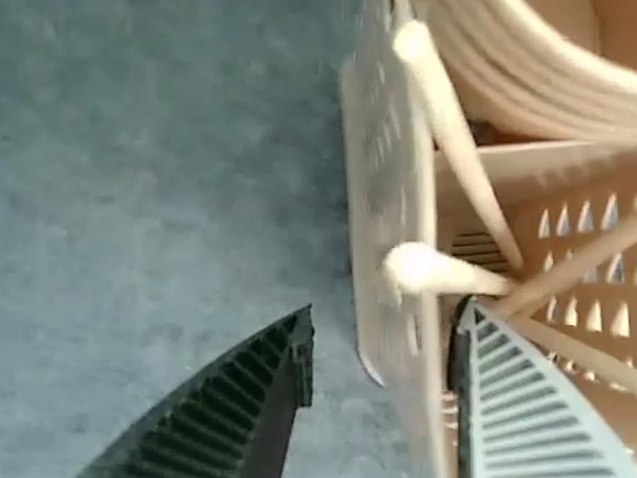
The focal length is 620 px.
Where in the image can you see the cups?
(579,30)

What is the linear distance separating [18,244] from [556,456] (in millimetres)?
224

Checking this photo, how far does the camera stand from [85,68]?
253mm

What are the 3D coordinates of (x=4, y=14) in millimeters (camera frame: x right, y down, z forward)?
(-127, -91, 255)

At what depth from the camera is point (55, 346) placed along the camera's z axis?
0.805ft

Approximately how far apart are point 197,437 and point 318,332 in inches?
6.03

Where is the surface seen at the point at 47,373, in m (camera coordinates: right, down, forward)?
(-0.105, 0.052, 0.245)

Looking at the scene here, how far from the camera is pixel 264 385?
0.11m

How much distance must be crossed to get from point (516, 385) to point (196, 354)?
0.550 ft

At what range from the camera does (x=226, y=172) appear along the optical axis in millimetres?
251

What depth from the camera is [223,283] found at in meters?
0.25

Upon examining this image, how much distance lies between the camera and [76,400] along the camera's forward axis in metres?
0.24

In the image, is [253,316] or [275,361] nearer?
[275,361]

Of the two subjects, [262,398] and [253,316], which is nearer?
[262,398]

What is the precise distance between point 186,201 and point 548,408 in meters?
0.18

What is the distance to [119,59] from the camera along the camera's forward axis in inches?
9.98

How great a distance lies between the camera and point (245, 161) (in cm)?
25.1

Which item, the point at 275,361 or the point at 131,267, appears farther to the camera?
the point at 131,267

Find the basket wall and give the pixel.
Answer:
(376, 182)
